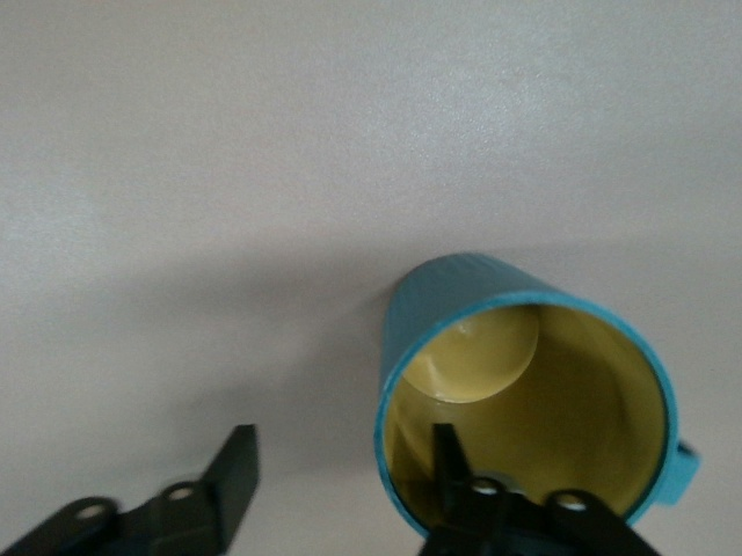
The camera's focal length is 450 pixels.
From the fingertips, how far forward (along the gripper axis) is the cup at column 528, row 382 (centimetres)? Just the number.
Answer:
3.2
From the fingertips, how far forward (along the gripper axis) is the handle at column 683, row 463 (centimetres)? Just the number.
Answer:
2.8
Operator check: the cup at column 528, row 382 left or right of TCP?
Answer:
right
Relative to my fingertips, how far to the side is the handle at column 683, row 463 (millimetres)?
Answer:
148 right
